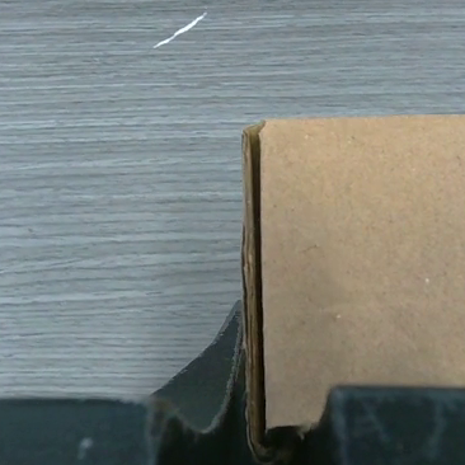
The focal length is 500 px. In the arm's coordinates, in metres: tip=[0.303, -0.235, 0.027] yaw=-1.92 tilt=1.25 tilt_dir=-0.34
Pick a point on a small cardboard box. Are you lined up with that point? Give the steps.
Small cardboard box: pixel (437, 249)
Spot straight below the gripper: (270, 320)
Error right in the image ≈ 0.025 m
Error up in the image ≈ -0.012 m (measured parallel to the ground, though from here the point appears above the landing spot)
Image right, in the arm's axes = (cos(yaw), sin(yaw)) = (cos(-1.92), sin(-1.92)) = (-0.342, -0.940)
Image up, in the arm's axes = (-sin(yaw), cos(yaw)) = (0.940, -0.342)
Move = error right * image right + error up * image up = 0.025 * (-0.342, -0.940) + (-0.012) * (0.940, -0.342) = (-0.020, -0.019) m
Goal = tip + move = (0.303, -0.235) + (-0.020, -0.019) = (0.283, -0.254) m
Length of the move = sqrt((-0.020)^2 + (-0.019)^2) = 0.028 m
Lined up (within 0.02 m)? 0.028 >= 0.02, so no
